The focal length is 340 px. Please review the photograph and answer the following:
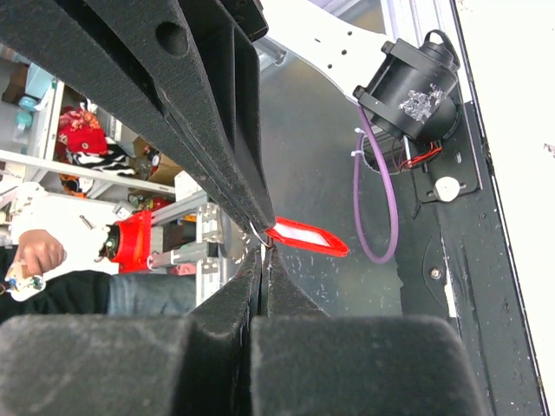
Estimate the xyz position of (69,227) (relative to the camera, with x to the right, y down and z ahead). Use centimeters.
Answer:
(-49.0, 4.1, 78.7)

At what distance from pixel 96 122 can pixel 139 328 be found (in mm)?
1976

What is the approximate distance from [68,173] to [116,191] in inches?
15.00

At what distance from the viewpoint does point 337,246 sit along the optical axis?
0.150 metres

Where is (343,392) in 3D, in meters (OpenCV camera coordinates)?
(0.006, 0.016, 0.029)

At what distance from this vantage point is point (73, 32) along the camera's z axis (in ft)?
0.277

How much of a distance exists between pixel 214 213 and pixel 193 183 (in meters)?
1.199

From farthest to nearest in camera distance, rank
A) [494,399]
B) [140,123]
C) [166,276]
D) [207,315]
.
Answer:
[166,276] → [494,399] → [140,123] → [207,315]

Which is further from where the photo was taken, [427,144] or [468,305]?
[427,144]

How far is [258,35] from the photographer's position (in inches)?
5.75

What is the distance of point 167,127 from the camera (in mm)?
109

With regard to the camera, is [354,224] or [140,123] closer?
[140,123]

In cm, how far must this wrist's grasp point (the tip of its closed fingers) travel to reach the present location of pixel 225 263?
55.2

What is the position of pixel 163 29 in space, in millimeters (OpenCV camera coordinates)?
(-31, -48, 91)

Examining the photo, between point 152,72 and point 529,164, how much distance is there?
391 mm

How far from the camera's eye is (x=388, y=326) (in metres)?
0.033

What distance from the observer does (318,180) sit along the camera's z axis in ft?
1.789

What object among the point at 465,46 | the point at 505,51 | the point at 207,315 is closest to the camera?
the point at 207,315

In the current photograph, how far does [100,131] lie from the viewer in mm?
1685

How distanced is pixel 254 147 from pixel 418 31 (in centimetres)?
43.6

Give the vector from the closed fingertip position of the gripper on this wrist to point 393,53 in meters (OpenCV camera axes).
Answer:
(0.110, -0.163, 0.160)

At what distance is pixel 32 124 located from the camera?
1.838m

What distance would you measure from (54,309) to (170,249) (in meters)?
0.428

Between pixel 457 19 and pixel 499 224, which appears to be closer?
pixel 499 224

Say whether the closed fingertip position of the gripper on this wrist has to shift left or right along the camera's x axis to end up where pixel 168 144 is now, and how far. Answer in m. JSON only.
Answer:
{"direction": "left", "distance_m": 0.031}

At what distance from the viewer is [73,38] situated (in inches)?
3.37

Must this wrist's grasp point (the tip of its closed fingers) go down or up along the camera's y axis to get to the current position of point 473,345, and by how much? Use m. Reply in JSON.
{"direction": "down", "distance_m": 0.126}
